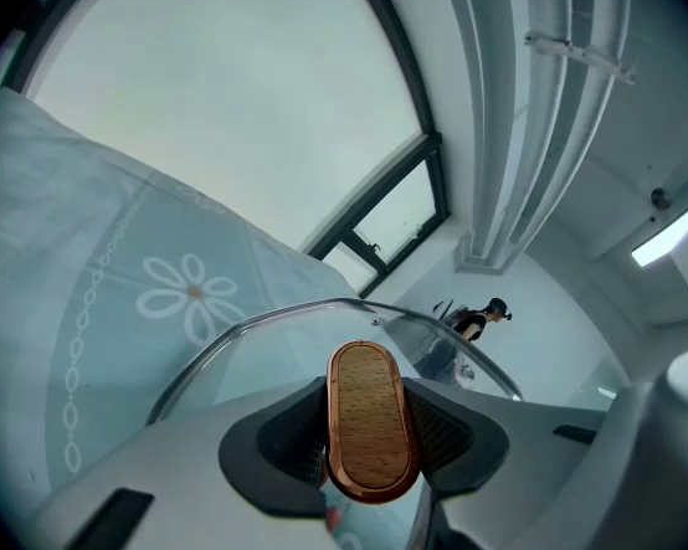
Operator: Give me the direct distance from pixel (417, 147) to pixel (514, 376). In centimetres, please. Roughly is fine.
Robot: 279 centimetres
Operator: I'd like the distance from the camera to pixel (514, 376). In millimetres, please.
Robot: 1617 millimetres
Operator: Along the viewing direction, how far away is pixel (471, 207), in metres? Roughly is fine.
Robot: 1.33 metres
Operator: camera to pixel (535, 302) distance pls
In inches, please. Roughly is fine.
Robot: 68 inches
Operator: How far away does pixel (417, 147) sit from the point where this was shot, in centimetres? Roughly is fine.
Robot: 102 centimetres
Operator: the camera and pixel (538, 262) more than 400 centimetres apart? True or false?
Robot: false
